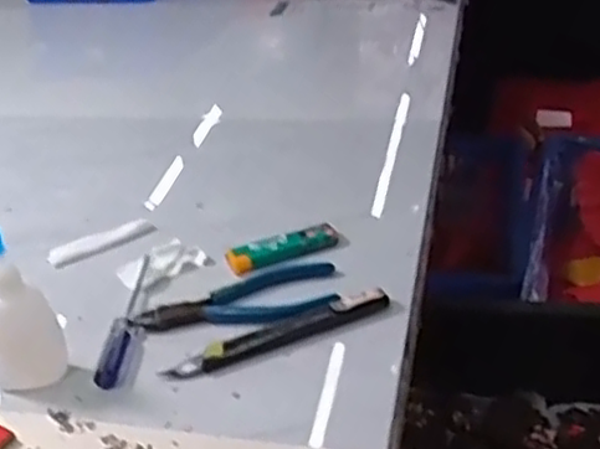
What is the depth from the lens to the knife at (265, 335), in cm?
48.5
